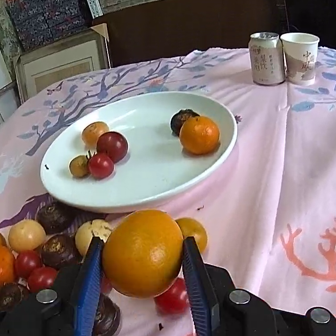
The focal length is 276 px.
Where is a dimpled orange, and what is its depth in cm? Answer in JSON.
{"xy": [143, 253], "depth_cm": 10.8}
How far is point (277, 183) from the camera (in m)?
0.263
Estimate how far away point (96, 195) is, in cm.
32.0
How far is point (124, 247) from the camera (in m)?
0.110
